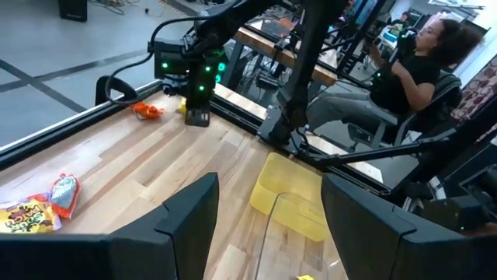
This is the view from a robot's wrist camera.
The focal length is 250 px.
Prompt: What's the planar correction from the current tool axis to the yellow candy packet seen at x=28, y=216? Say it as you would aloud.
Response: twelve inches left; six inches down

